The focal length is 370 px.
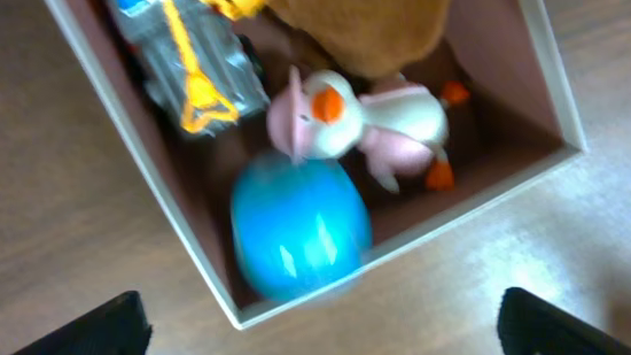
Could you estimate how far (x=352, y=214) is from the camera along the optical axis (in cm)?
18.5

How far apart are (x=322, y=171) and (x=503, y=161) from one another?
0.112 m

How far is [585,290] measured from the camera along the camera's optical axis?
298 millimetres

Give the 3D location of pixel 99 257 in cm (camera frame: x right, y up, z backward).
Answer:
(-14.5, -5.4, -25.3)

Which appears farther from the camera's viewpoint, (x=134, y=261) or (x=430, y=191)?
(x=134, y=261)

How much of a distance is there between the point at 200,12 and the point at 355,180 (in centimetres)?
14.0

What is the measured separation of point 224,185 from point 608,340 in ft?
0.720

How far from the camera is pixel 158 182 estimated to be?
6.55 inches

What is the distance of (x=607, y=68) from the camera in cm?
27.2

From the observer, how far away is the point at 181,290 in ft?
0.859

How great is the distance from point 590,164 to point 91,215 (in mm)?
366

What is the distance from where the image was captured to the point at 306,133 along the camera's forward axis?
20.5cm

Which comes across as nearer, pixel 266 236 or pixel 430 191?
pixel 266 236

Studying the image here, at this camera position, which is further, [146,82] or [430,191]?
[430,191]

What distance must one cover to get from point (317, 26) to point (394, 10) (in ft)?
0.135

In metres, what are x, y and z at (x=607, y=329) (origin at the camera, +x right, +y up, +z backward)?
(0.249, -0.129, -0.306)

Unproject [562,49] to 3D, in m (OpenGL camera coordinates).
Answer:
(0.182, 0.094, -0.266)

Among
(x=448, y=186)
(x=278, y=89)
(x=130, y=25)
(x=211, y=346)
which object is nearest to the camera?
(x=130, y=25)

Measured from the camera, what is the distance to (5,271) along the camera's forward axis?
0.248 meters

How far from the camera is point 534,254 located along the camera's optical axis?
0.946ft

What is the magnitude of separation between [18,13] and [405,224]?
25.9cm

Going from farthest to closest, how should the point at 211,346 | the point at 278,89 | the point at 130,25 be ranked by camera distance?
the point at 211,346
the point at 278,89
the point at 130,25

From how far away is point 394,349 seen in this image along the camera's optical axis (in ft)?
0.940
